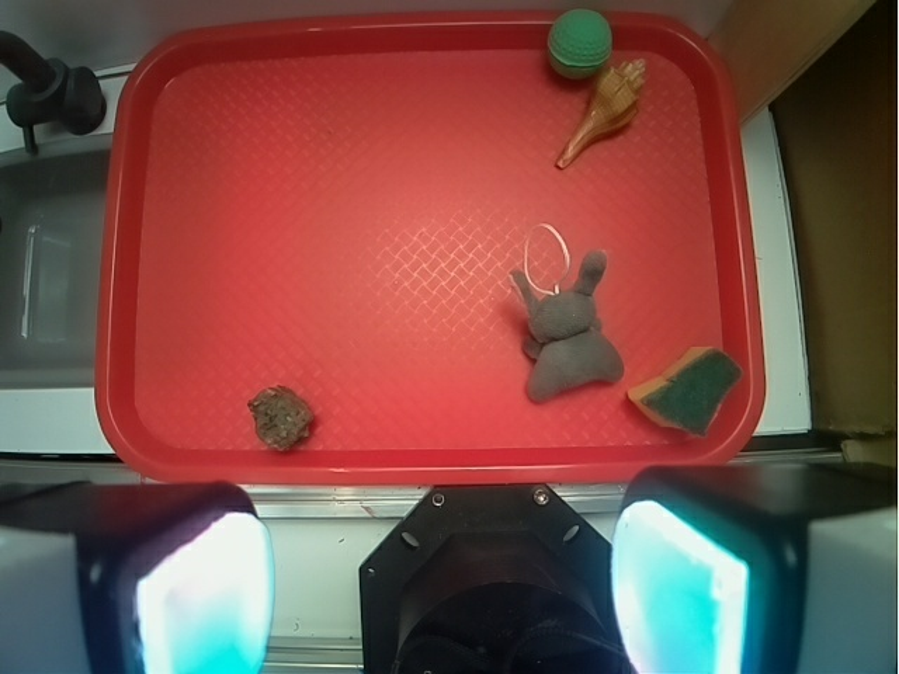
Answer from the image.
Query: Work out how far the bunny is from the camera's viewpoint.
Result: It's about 9.6 in away.
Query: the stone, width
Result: I'd put it at 1.3 in.
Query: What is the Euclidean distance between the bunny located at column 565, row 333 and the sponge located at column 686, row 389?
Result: It's about 3.0 in.
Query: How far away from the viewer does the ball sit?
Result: Estimated at 10.4 in.
